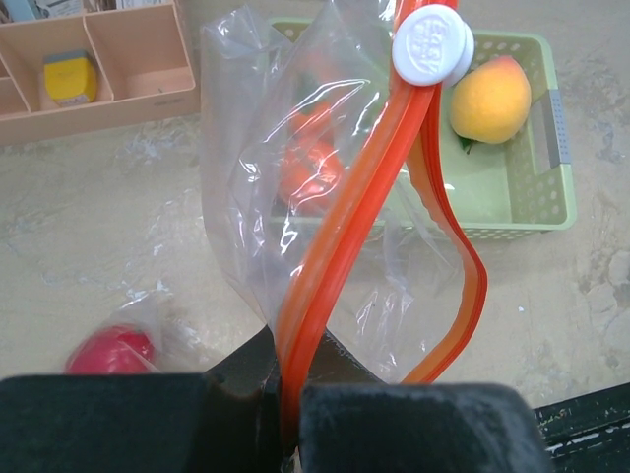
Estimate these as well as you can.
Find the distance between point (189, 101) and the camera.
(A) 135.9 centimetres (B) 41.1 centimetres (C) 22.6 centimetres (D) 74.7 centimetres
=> (B) 41.1 centimetres
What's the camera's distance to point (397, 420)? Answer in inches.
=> 1.2 inches
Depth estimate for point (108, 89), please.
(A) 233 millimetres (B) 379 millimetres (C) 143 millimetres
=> (B) 379 millimetres
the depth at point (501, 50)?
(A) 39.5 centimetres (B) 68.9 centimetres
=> (A) 39.5 centimetres
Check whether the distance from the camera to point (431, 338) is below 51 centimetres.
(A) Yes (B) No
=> (A) Yes
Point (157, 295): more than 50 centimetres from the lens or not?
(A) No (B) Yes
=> (A) No
